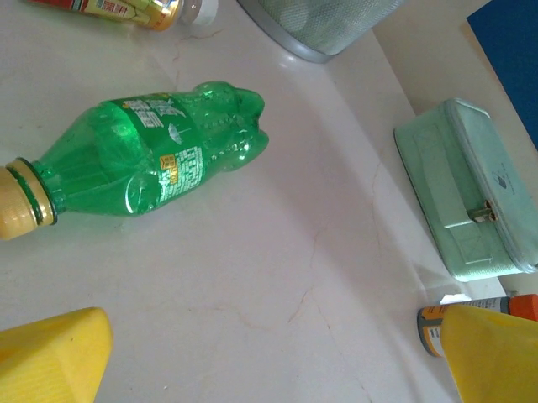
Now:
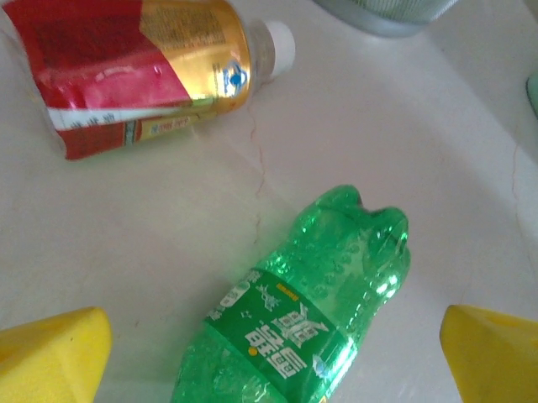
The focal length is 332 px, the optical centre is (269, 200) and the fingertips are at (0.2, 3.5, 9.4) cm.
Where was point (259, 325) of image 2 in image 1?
[136, 99]
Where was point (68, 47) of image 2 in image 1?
out of view
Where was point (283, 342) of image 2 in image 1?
[150, 108]
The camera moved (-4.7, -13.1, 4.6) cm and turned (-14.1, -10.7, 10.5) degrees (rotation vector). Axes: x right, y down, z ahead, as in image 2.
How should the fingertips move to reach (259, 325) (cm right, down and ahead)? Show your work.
In image 1: (136, 99)
Lens distortion: small
Without the rotation = (136, 99) rotated by (14.1, 10.7, -10.5) degrees = (170, 33)
Disparity in y = 33 - 325 = -292 px
Pixels from centre = 33 - 200 = -167 px
Depth = (focal length * move down - pixels from centre * move ahead) / disparity = (332 * (-13.1) - (-167) * 4.6) / (-292) = (-4349.2 - (-768.2)) / (-292) = -3581 / (-292) = 12.3 cm
Right of the camera = (x - centre x) * depth / focal length = (259 - 269) * 12.3 / 332 = -0.4 cm
Down from the camera = (y - centre y) * depth / focal length = (325 - 200) * 12.3 / 332 = 4.6 cm
Offset = (right, down, depth) - fingertips = (-0.4, 4.6, 12.3) - (0.2, 3.5, 9.4) = (-0.6, 1.1, 2.9) cm
Would closing now pinch that exact spot? no
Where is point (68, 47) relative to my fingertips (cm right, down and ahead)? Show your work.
In image 1: out of view, so can't triangulate
Estimated depth ~ 11.5 cm
Right of the camera ~ -7.1 cm
Down from the camera ~ -5.4 cm
Offset = (right, down, depth) - fingertips = (-7.1, -5.4, 11.5) - (0.2, 3.5, 9.4) = (-7.3, -8.9, 2.1) cm
Would closing now pinch that exact spot? no
